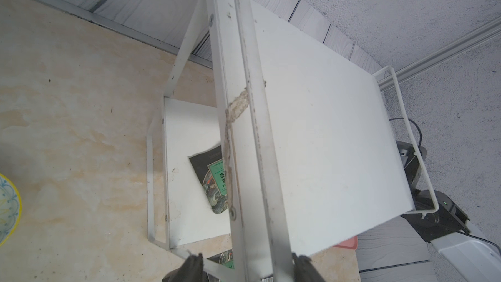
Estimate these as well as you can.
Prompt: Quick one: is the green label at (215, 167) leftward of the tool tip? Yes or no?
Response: yes

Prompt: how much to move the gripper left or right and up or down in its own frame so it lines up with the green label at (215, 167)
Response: left 3.9 cm, down 5.6 cm

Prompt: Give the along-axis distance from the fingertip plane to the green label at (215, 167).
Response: approximately 18.1 cm

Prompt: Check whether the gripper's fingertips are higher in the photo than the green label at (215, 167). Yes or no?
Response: no

